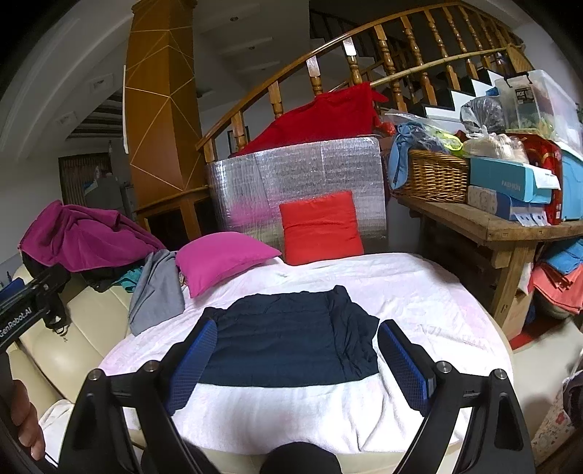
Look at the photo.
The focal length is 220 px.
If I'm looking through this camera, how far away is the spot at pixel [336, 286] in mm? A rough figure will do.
721 mm.
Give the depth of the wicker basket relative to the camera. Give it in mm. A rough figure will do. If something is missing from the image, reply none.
761 mm.
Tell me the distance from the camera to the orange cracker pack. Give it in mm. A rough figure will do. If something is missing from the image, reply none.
none
